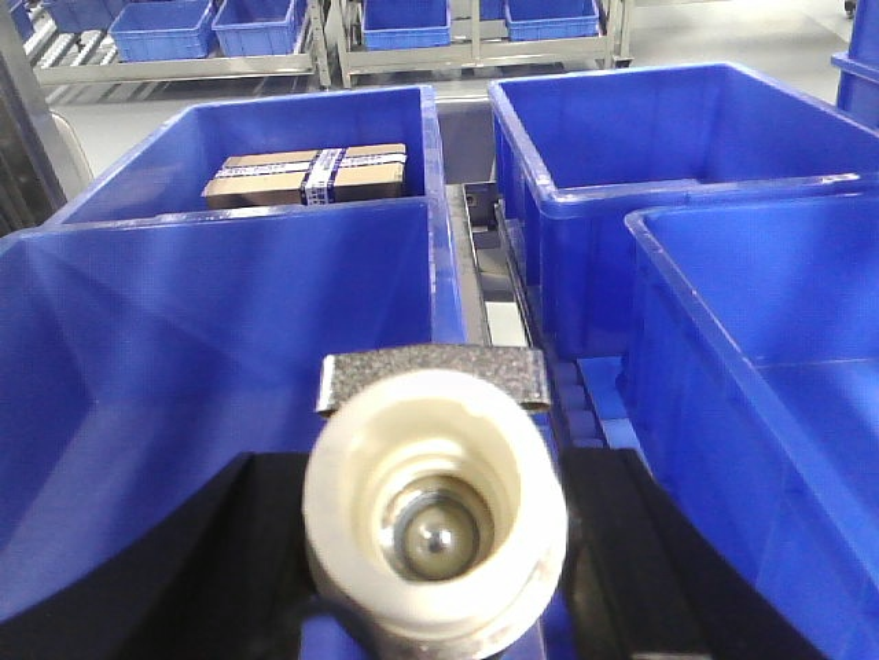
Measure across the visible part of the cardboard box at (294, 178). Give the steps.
True span ~ 23.8 cm
Edges: (206, 186), (403, 169)
Span in pixels = sqrt((403 - 206)**2 + (186 - 169)**2) = 198 px
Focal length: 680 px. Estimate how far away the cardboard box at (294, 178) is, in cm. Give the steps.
Depth = focal length * true span / span in pixels = 680 * 23.8 / 198 = 81.7 cm
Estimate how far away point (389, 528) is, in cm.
9.8
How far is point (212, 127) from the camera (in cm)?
86.7
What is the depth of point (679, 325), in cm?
41.7
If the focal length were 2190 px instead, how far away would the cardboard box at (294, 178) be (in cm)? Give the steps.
Depth = focal length * true span / span in pixels = 2190 * 23.8 / 198 = 263.2 cm
